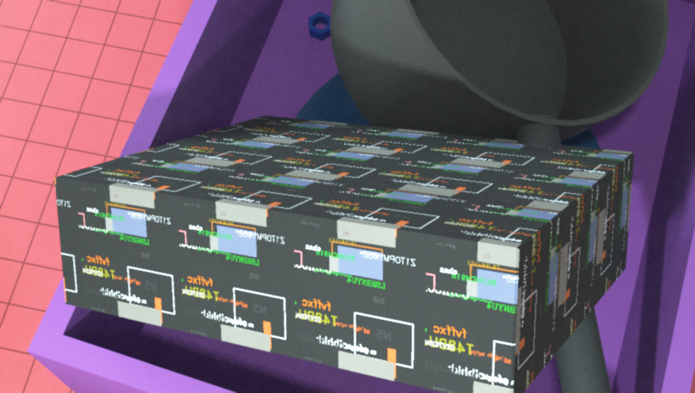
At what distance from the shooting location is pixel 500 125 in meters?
0.502

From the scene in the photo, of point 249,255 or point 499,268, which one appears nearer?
point 499,268

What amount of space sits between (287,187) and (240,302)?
0.053 meters

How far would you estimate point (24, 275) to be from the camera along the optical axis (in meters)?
0.601

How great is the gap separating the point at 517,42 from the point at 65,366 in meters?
0.338

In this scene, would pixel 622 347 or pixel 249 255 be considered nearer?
pixel 249 255

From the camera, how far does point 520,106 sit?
0.604 meters

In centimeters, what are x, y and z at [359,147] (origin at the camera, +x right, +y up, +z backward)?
(0.6, 2.5, -49.1)

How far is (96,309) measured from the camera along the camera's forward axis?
44.3 centimetres

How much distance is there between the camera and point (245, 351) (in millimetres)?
578

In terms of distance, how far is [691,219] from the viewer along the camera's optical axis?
0.496 metres

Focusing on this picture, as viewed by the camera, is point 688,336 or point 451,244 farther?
point 688,336

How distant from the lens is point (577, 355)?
0.440 m

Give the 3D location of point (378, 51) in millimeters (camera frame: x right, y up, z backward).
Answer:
(16, 77, -520)

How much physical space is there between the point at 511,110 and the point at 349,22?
0.368 ft

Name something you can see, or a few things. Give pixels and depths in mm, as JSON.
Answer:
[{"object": "box", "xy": [355, 246], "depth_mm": 366}]

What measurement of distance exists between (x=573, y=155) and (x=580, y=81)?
151 millimetres

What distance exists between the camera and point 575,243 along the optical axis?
1.313ft
